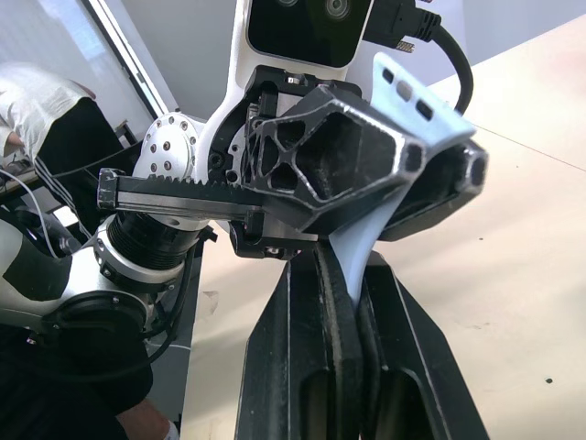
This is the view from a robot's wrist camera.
(1) So how far away from us is the pale grey-blue strap @ (403, 102) in this picture? Report lengths in millimeters.
Solution: The estimated depth of the pale grey-blue strap @ (403, 102) from the camera is 64 millimetres.
(2) How far are point (462, 62) and the pale grey-blue strap @ (403, 102) from each other? Report lengths in millimeters.
Solution: Going straight from point (462, 62) to the pale grey-blue strap @ (403, 102) covers 112 millimetres.
(3) From where this photo was taken, how far away is point (462, 62)? Report lengths in millimeters.
Solution: Point (462, 62) appears at a camera distance of 152 millimetres.
(4) What's the distance from my viewpoint to point (254, 34)? Report lengths in millimeters.
Solution: Along the camera's viewing axis, point (254, 34) is 122 millimetres out.
(5) Depth reading at point (341, 68)? Report lengths in millimeters.
Solution: The range from the camera to point (341, 68) is 132 millimetres.
(6) What's the depth of point (166, 158) in this frame? Report lengths in millimeters.
Solution: The camera's distance to point (166, 158) comes out to 212 millimetres.
(7) I want the one farther from the camera, point (291, 26) or point (458, 50).
Solution: In this photo, of point (291, 26) and point (458, 50), the more distant one is point (458, 50).
(8) What's the depth to point (428, 35)? Report lengths in millimeters.
Solution: From the viewpoint of this photo, point (428, 35) is 135 millimetres away.
